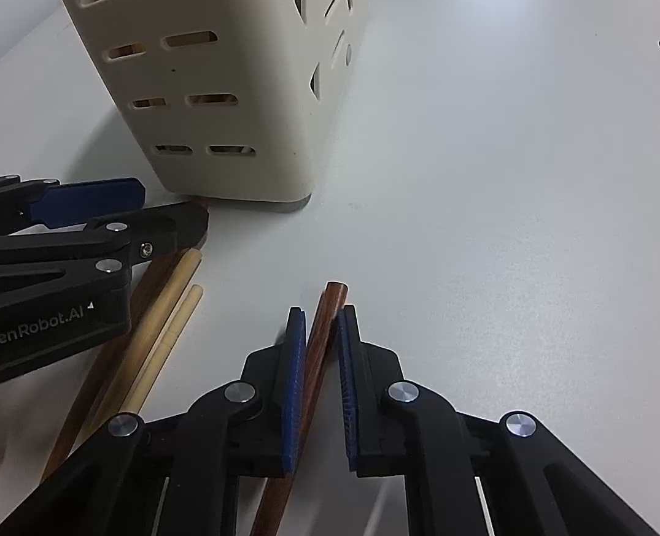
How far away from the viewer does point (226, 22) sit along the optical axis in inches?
3.43

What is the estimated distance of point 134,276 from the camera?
0.15m

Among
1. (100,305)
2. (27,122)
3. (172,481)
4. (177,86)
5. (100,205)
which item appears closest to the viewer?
(172,481)

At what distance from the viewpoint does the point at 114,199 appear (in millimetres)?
147

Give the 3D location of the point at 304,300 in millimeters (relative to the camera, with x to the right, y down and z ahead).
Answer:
(-10, 12, 143)

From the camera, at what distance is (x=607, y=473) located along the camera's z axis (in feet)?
0.32

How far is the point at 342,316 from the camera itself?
0.12 m

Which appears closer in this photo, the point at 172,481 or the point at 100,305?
the point at 172,481

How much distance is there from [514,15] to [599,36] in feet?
0.29

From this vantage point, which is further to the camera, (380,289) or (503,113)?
(503,113)

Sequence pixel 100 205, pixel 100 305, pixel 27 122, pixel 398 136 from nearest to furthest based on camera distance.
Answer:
pixel 100 305 → pixel 100 205 → pixel 398 136 → pixel 27 122

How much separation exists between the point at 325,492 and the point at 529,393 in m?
0.08

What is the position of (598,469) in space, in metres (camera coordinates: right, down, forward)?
(0.098, 0.077, 0.097)

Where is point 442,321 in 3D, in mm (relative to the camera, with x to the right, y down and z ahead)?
(41, 20, 133)

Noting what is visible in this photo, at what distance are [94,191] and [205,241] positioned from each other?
56 millimetres

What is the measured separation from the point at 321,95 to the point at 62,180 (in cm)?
18.1

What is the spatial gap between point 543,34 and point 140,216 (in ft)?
1.03

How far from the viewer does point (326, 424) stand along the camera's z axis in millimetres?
119

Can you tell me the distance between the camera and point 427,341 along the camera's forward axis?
0.428ft

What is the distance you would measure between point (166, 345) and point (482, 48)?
0.27 metres

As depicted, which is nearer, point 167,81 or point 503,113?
point 167,81

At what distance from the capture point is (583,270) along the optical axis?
13.5 centimetres

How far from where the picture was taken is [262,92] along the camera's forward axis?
11.0 centimetres
